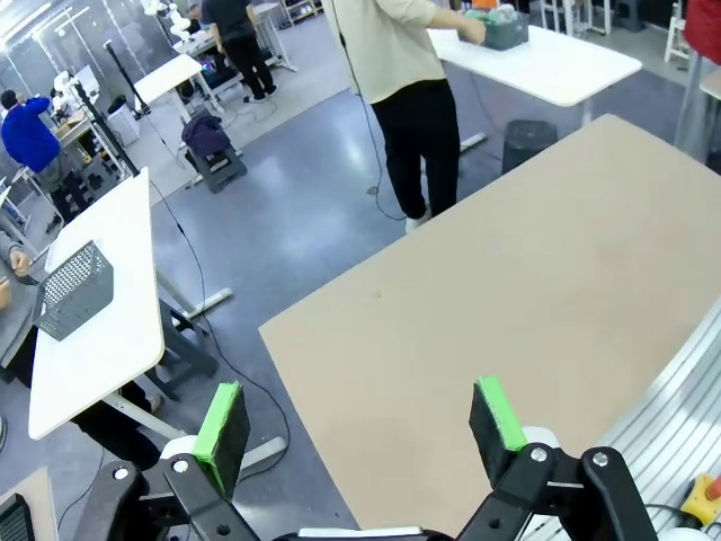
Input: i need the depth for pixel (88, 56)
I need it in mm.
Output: 4603
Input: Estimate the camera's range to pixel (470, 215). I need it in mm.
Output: 916
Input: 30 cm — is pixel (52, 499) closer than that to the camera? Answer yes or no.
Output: No.
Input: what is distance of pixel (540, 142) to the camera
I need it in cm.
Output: 172.9
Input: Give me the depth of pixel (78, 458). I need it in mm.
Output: 1840
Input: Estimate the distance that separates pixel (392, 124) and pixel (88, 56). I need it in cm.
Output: 597.7
